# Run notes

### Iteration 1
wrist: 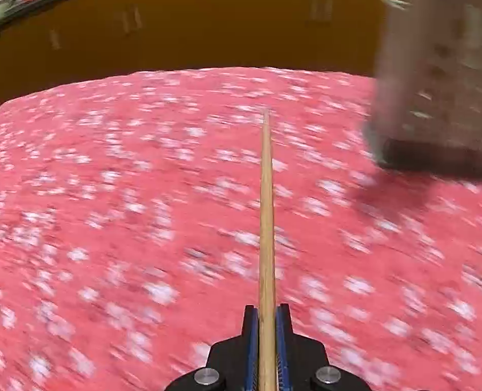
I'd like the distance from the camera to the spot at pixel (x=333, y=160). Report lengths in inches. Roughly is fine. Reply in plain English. 8 inches from the camera.
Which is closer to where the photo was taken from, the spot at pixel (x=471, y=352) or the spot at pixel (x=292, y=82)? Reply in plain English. That's the spot at pixel (x=471, y=352).

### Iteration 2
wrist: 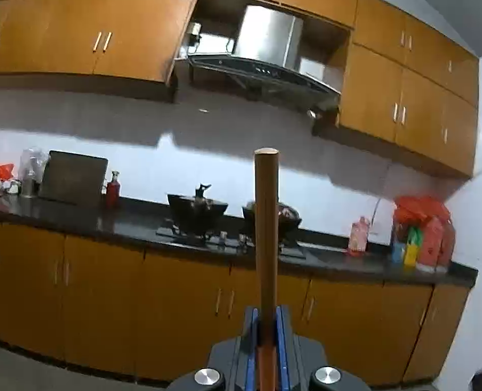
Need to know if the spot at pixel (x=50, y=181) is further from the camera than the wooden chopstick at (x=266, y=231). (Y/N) Y
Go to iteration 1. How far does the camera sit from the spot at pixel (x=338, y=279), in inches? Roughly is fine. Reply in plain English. Roughly 5 inches.
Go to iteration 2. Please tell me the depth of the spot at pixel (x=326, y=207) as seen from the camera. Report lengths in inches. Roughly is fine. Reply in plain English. Estimated at 78 inches.
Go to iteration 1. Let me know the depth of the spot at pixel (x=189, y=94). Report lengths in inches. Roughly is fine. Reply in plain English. Approximately 11 inches.
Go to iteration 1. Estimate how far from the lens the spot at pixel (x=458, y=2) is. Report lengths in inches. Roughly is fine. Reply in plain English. 4 inches or so.
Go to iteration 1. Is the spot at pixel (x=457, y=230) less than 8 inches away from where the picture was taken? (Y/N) Y
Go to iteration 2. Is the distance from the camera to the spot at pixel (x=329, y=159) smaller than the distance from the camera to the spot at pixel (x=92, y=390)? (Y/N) N
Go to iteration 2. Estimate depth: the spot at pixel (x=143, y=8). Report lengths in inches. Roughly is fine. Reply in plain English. Somewhere near 56 inches.
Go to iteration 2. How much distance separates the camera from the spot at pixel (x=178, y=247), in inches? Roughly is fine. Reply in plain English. The spot at pixel (x=178, y=247) sits about 51 inches away.
